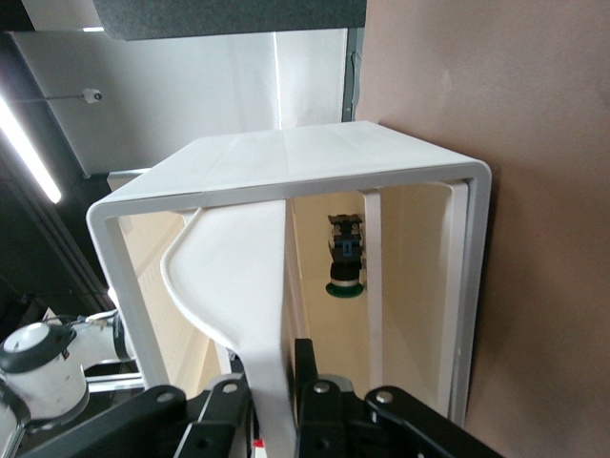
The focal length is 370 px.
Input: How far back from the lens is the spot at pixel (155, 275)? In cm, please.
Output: Approximately 34.3 cm
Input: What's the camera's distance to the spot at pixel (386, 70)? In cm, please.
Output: Approximately 51.5 cm
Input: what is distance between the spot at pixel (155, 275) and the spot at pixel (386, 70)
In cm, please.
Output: Approximately 40.5 cm
